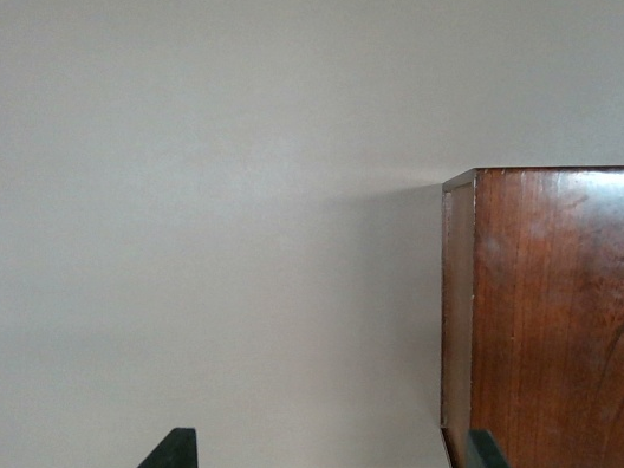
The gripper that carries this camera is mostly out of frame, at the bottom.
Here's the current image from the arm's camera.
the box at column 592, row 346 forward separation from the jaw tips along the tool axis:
24.5 centimeters
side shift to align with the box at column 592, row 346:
right by 22.0 centimeters
